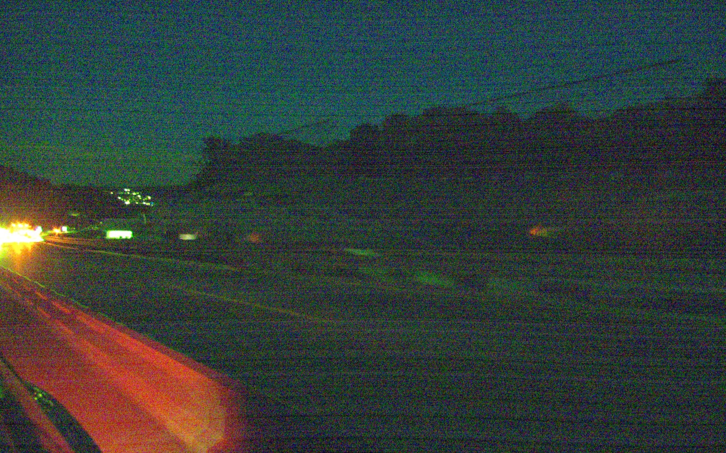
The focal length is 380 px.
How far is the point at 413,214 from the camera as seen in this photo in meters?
76.7

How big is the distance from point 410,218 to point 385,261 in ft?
218

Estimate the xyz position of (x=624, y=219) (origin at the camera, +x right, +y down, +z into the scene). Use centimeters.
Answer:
(3704, -80, 5236)

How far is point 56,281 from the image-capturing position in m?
11.7

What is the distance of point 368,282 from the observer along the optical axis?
10203 millimetres

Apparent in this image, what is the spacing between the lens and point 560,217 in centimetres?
5757

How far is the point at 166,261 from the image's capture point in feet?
63.7

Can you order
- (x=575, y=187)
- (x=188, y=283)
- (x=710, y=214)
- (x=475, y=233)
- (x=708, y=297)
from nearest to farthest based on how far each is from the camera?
1. (x=708, y=297)
2. (x=188, y=283)
3. (x=710, y=214)
4. (x=475, y=233)
5. (x=575, y=187)

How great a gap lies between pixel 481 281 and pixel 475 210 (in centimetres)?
6367

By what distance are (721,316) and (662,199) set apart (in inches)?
2378

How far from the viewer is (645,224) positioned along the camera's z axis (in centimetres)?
4988

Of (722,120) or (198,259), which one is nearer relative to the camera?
(198,259)

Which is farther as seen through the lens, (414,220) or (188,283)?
(414,220)

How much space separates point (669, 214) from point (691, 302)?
5476cm

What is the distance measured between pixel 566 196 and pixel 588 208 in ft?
34.8

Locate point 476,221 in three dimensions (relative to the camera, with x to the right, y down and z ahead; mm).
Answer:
(20825, -745, 65988)

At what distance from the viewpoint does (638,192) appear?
59524mm

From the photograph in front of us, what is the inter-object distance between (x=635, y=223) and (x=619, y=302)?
180 ft

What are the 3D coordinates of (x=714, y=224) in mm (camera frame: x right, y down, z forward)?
(43000, -68, 45488)

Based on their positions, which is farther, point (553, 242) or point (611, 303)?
point (553, 242)

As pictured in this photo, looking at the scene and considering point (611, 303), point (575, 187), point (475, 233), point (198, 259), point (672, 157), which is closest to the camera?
point (611, 303)

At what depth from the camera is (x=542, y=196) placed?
229ft

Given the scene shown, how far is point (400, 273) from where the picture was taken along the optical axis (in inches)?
468
